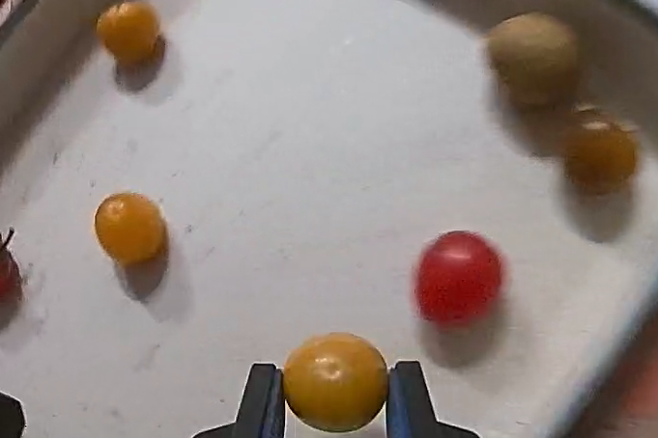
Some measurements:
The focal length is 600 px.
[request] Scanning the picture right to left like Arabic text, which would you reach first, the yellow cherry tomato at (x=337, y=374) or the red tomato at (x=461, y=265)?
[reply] The red tomato.
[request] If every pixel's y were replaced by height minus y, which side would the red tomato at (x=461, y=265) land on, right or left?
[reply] Right.
